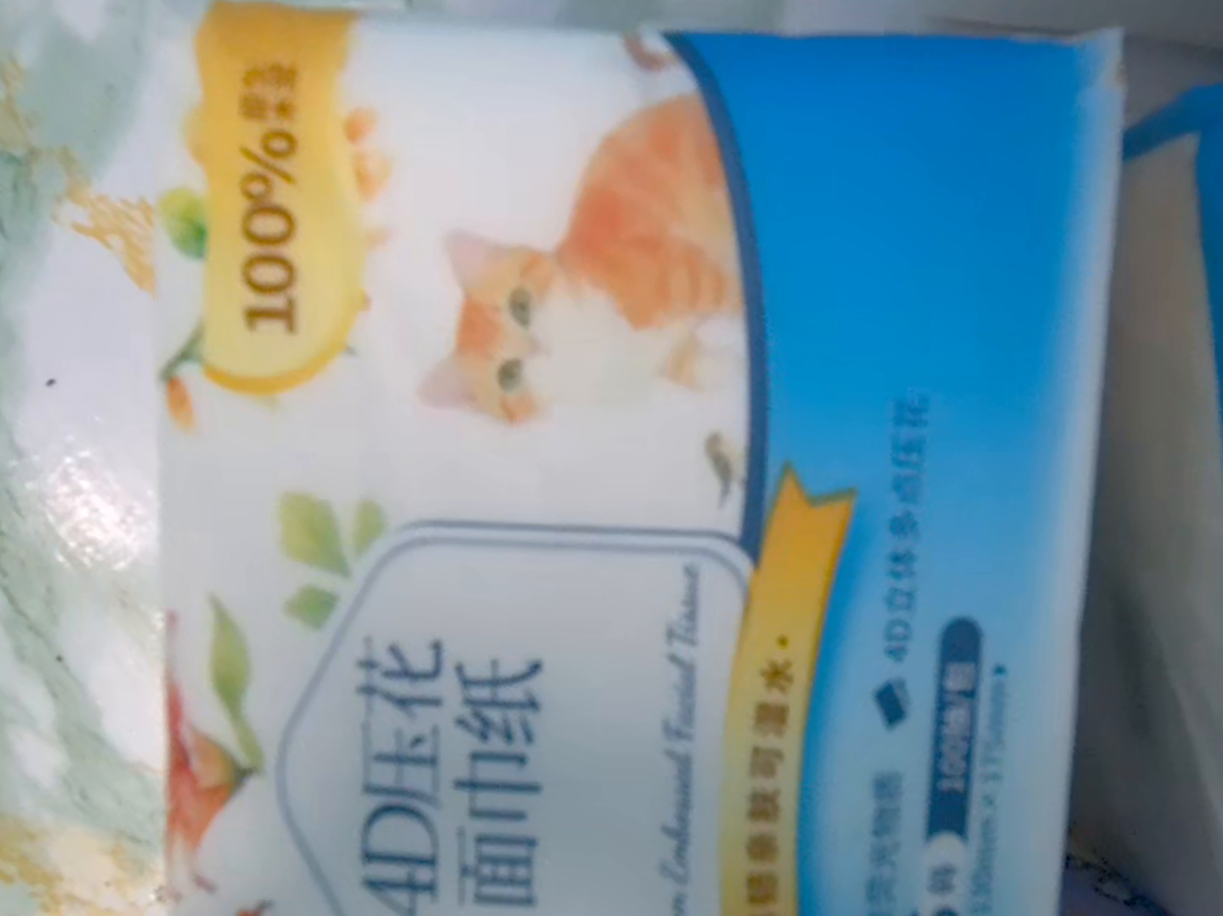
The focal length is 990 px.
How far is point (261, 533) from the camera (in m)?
0.088
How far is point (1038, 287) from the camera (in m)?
0.086
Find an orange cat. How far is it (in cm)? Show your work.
Position in the image: (647, 233)
Opposite edges: (460, 285), (734, 235)
Size in the image = √((734 - 460)² + (285 - 235)²) = 279 px
True size ≈ 2.4 cm
Distance from the camera = focal length × true size / size in the image = 990 × 2.4 / 279 = 8.5 cm
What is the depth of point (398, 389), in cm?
8.6
